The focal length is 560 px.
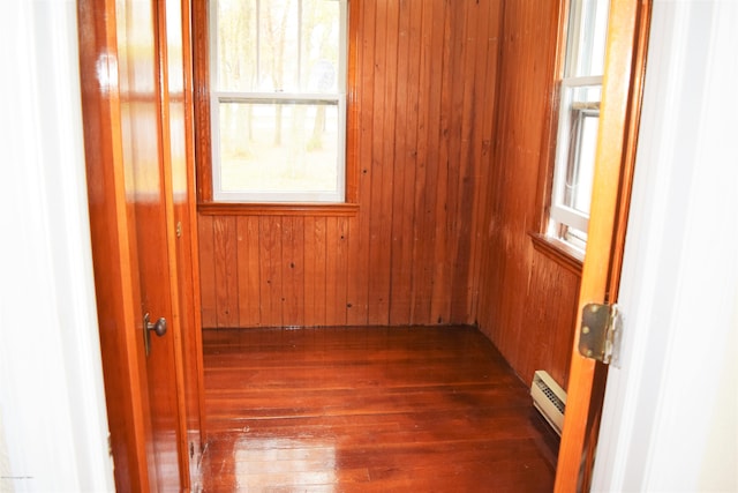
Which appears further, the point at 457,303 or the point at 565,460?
the point at 457,303

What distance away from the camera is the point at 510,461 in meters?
2.48

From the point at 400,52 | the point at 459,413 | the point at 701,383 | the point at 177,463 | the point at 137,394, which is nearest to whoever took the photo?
the point at 701,383

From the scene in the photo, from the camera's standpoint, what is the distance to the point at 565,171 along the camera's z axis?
284 cm

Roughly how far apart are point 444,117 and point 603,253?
292cm

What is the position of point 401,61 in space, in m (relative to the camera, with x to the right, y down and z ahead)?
(0.21, -1.19, 3.62)

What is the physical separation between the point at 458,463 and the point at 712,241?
190 cm

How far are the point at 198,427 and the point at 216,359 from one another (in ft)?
3.47

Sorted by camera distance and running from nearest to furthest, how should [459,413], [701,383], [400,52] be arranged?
[701,383]
[459,413]
[400,52]

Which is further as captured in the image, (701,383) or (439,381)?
(439,381)

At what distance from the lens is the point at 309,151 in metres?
3.72

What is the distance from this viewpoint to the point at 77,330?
79 centimetres

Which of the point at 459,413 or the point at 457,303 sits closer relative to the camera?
the point at 459,413

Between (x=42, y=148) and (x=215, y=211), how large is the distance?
3.03 metres

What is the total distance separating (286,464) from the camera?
2406 mm

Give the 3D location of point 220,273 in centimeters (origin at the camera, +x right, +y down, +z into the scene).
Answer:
(-100, 18, 380)

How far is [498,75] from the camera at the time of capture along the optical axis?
144 inches

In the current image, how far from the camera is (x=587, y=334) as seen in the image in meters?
0.97

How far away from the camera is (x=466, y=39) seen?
363 centimetres

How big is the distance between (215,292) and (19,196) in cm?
319

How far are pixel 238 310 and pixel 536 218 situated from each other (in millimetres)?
2075

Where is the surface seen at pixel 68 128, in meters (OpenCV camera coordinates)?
(-0.39, -0.15, 0.74)

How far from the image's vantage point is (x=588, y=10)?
2.67 metres
